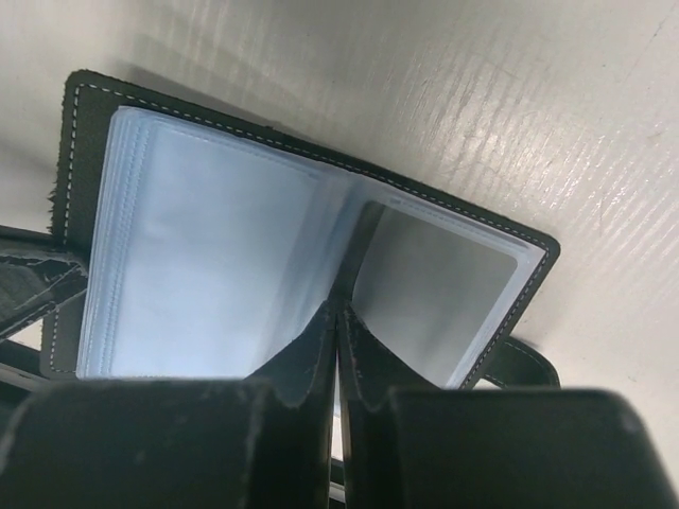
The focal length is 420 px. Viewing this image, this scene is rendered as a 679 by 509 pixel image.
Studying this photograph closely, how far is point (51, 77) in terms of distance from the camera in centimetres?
13.6

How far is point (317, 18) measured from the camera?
126mm

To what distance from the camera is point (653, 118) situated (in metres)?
0.134

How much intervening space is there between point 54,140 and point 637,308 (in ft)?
0.731

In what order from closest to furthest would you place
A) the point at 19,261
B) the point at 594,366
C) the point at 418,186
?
1. the point at 19,261
2. the point at 418,186
3. the point at 594,366

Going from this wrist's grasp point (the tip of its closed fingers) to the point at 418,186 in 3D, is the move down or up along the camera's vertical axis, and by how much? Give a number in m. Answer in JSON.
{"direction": "up", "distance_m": 0.041}

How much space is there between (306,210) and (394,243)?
0.106 ft

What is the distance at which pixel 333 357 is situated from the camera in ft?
0.317

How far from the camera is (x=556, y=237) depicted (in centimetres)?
15.1

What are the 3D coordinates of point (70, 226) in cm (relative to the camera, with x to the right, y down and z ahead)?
(-8.2, -0.9, 12.5)

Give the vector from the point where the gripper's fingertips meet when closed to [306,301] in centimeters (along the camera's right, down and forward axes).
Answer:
(-1.2, -0.1, 0.2)

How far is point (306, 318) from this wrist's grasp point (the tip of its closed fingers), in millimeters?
14

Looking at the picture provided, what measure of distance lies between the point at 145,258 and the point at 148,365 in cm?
4.3

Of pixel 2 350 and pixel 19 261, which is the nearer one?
pixel 19 261

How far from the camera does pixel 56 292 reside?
4.89 inches

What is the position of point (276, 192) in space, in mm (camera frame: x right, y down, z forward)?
(-21, -20, 133)

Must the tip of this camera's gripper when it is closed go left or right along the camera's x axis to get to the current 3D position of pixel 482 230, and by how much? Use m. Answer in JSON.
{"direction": "right", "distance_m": 0.049}

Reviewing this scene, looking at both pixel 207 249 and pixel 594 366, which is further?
pixel 594 366

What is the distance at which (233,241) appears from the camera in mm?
137

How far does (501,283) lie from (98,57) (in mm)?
155

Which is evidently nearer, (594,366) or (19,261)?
(19,261)

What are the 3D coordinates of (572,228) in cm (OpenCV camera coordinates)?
(8.2, -1.0, 14.9)

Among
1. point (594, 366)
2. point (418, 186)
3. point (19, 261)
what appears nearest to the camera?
point (19, 261)

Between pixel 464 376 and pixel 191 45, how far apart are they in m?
0.154

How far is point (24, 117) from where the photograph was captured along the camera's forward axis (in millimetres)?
141

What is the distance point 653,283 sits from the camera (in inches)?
6.15

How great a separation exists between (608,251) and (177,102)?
0.507 feet
